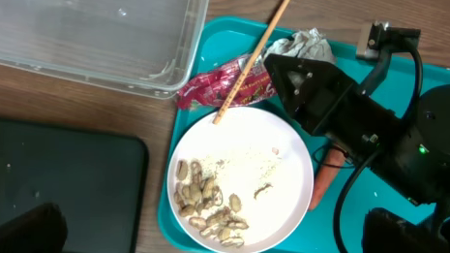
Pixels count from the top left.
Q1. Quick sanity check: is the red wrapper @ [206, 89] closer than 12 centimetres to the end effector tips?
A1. no

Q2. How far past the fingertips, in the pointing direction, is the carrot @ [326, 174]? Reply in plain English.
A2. 26.0 centimetres forward.

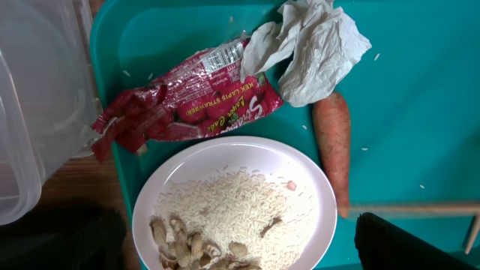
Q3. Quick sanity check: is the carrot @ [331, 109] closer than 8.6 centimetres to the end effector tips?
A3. no

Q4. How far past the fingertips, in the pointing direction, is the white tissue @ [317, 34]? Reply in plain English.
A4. 7.9 centimetres forward.

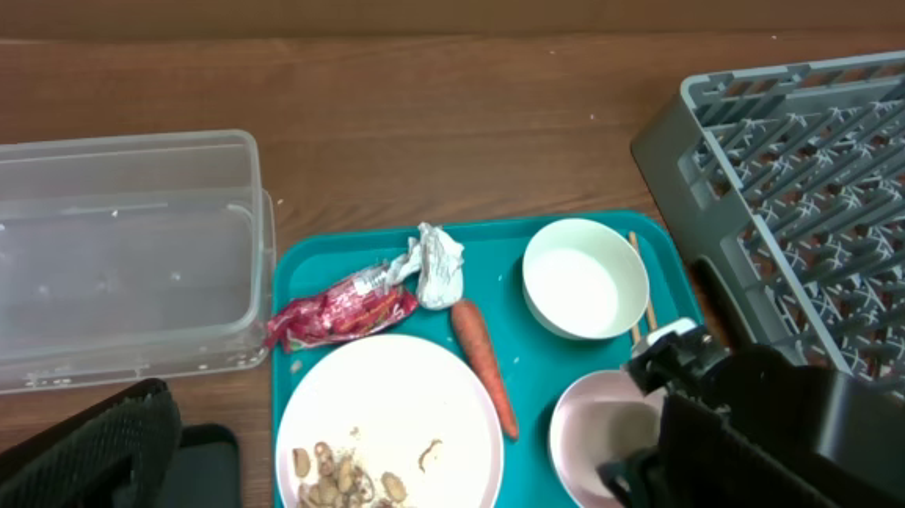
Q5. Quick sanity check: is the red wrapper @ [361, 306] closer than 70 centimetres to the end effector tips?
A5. yes

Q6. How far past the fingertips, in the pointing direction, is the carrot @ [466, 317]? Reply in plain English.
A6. 31.3 centimetres forward.

